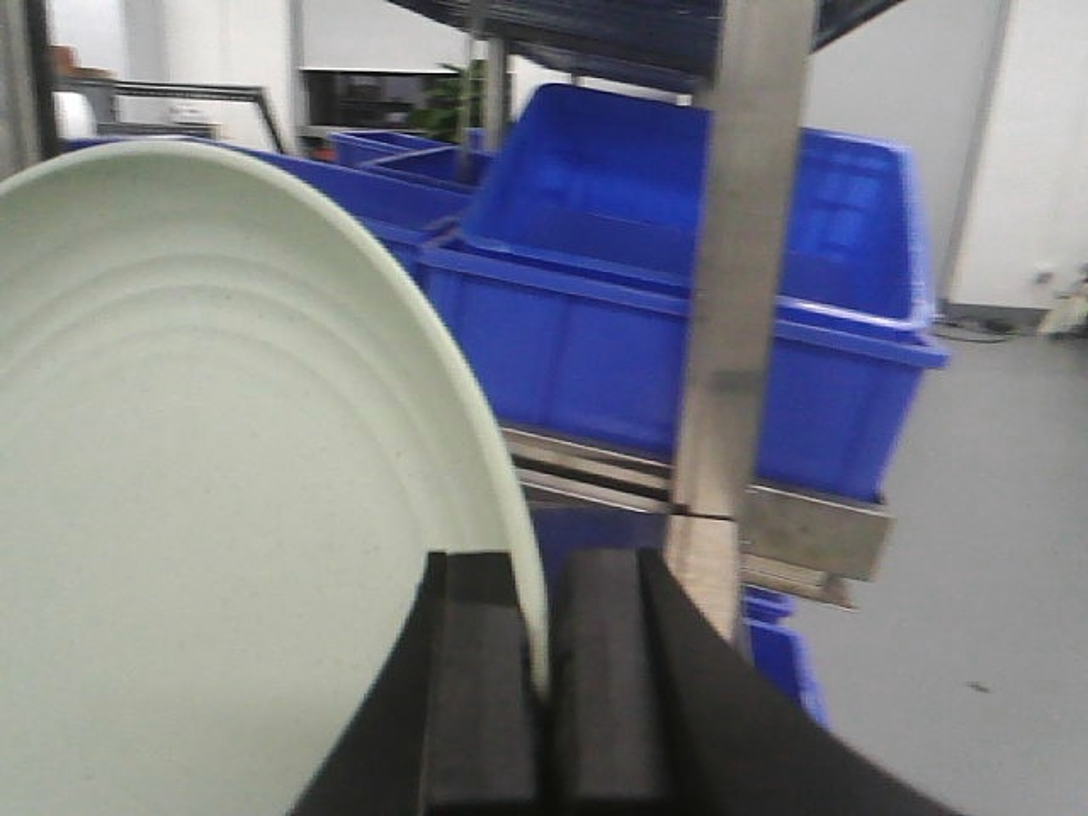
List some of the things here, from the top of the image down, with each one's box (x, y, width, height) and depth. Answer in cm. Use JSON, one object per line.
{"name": "metal shelving rack", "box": [393, 0, 506, 636], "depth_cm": 61.5}
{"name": "blue plastic bin", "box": [462, 85, 471, 248], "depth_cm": 103.5}
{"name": "blue plastic bin", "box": [367, 146, 126, 48], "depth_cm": 143.5}
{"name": "blue plastic bin", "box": [420, 236, 527, 266], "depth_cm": 77.0}

